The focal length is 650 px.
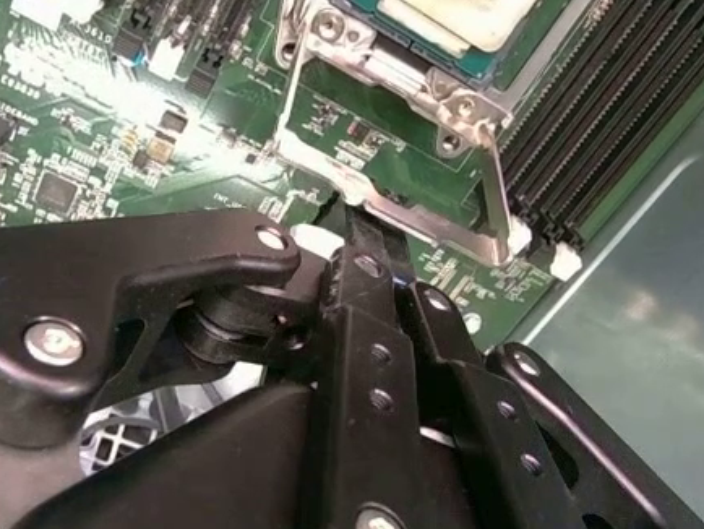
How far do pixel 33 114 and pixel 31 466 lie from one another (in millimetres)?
150

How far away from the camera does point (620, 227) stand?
8.47 inches

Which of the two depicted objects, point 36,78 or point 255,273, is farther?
point 36,78

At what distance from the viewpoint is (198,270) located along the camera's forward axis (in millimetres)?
96

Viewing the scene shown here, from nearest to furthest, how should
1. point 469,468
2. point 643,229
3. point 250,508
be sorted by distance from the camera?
point 250,508
point 469,468
point 643,229

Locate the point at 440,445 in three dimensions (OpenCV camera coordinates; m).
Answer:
(0.012, 0.026, 0.093)

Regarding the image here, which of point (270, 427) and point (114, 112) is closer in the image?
point (270, 427)

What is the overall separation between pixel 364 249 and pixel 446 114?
0.071 metres

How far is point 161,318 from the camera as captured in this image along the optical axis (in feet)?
0.316

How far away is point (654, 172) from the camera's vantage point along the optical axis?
20.9cm

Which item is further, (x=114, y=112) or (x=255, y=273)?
(x=114, y=112)

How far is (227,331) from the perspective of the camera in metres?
0.108

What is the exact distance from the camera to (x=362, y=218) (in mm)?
155

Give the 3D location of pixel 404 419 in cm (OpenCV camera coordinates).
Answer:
(0.7, 1.9, 8.2)

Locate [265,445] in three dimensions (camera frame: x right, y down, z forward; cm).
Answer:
(-1.0, 2.1, 7.4)

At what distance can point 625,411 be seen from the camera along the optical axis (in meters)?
0.183

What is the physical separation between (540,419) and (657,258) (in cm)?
10.7

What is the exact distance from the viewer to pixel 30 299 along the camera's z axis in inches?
2.78

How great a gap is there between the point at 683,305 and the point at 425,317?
98mm

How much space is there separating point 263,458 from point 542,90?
15.7cm

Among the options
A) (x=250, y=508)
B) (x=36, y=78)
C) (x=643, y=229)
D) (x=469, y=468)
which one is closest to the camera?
(x=250, y=508)

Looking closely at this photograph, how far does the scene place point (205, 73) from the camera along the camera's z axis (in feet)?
0.544

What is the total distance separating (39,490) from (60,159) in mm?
153
